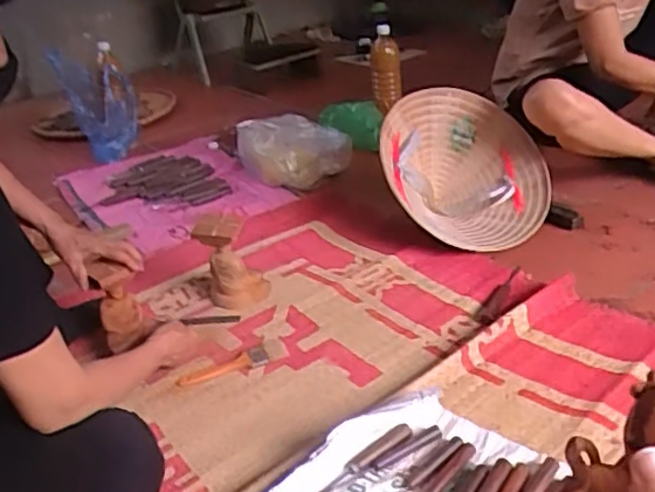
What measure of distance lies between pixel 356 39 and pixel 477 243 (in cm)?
144.3

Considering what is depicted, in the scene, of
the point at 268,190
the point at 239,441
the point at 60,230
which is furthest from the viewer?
the point at 268,190

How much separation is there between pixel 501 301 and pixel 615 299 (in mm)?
213

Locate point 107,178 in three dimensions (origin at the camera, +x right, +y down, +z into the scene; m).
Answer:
(-0.574, -0.175, 1.771)

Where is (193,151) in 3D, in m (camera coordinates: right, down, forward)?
(-0.366, -0.257, 1.856)

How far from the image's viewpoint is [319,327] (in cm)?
119.8

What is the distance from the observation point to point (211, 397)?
1062 mm

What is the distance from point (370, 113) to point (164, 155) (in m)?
0.555

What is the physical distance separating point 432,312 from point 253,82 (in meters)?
1.276

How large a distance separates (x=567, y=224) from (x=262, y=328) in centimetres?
69.5

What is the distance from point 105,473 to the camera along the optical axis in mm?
883

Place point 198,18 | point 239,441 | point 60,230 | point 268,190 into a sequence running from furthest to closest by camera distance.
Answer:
point 198,18
point 268,190
point 60,230
point 239,441

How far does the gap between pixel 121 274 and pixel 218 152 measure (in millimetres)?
804

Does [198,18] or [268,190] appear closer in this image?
[268,190]

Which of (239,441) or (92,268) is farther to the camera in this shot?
(92,268)

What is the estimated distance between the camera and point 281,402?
3.412 feet

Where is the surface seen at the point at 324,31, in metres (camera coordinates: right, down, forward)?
(-0.012, -0.871, 2.759)

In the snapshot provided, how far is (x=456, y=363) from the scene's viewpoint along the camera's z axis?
41.85 inches

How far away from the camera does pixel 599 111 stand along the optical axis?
133.6 centimetres

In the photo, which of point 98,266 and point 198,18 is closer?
point 98,266

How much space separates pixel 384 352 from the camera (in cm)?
112.7

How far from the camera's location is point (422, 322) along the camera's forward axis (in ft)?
3.929

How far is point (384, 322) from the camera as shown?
1210 millimetres
